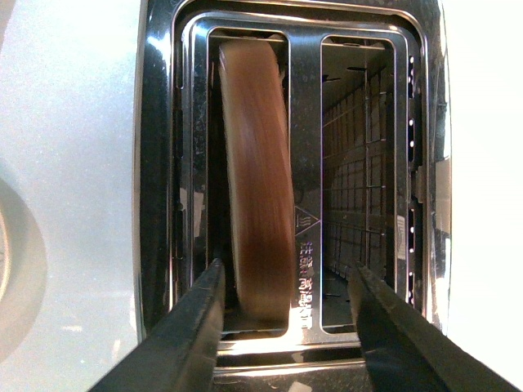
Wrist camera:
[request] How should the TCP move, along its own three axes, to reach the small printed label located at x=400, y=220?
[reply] right by 2.5 inches, down by 0.9 inches and forward by 2.5 inches
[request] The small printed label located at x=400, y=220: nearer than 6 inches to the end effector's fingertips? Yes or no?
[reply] yes
